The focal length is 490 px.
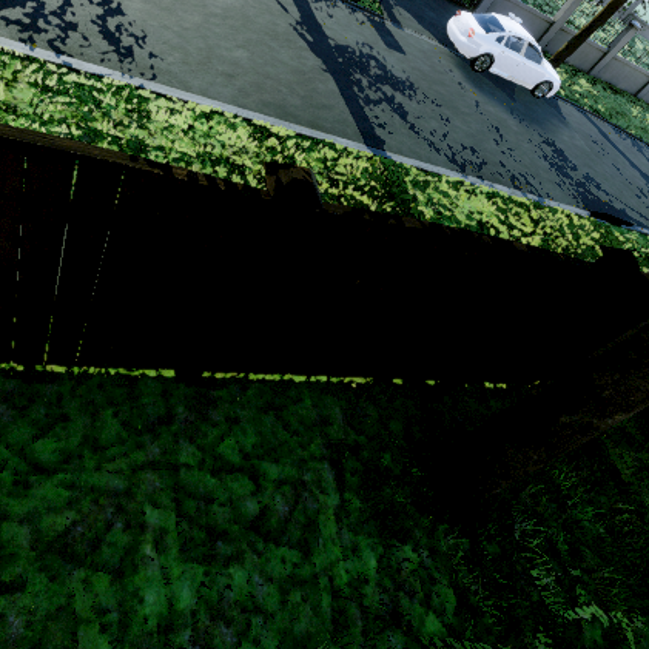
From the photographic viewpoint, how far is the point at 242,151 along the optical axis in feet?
23.2

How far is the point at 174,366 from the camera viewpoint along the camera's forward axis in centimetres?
467

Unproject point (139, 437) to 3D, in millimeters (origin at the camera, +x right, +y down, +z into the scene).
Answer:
(-1572, 921, 4325)

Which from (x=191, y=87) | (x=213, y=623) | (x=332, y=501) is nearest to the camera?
(x=213, y=623)

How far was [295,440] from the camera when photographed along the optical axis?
5.00 metres

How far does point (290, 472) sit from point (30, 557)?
6.89 ft

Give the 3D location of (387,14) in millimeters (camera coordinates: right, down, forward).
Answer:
(1933, -9452, 13909)

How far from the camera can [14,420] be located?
3.95m

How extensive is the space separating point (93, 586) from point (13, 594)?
0.48 m

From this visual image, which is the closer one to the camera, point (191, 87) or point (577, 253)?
point (191, 87)

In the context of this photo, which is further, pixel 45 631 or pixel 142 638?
pixel 142 638

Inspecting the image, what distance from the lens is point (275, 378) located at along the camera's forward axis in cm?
514

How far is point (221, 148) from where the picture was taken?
700 centimetres

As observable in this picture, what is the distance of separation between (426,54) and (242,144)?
29.8ft

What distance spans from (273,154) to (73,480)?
541 centimetres

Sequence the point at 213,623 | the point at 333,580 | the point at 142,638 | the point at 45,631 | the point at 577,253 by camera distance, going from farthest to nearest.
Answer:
the point at 577,253 → the point at 333,580 → the point at 213,623 → the point at 142,638 → the point at 45,631

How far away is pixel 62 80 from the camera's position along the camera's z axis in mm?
6179

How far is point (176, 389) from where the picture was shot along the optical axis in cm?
471

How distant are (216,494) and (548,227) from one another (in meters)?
9.24

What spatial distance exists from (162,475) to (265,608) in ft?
4.23

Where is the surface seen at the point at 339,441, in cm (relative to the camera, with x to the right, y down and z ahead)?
(15, 113, 516)

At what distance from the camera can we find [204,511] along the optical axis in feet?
14.0

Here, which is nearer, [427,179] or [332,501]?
[332,501]
